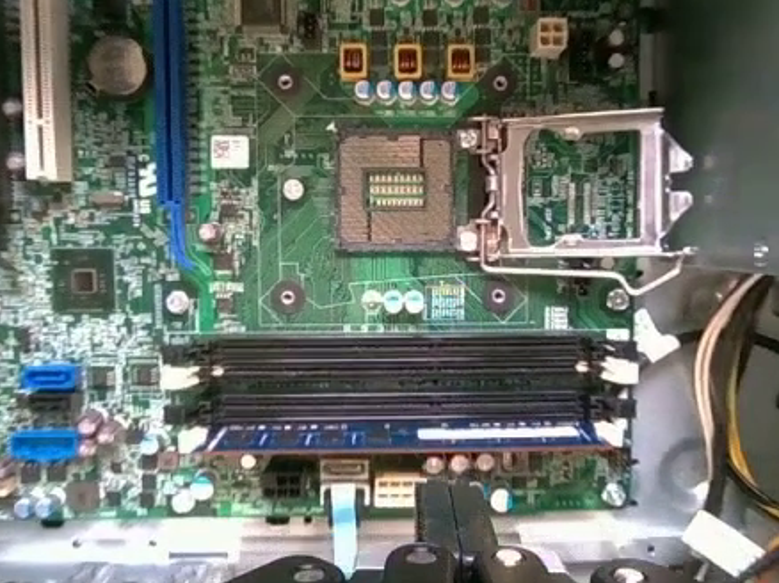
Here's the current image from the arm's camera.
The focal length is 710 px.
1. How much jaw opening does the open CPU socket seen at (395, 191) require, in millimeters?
around 40 mm
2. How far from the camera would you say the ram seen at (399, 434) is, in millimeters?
around 237 mm
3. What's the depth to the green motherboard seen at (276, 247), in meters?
around 0.248 m
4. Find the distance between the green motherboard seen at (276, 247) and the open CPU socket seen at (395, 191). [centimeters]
around 4.7 cm
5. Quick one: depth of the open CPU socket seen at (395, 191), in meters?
around 0.247 m
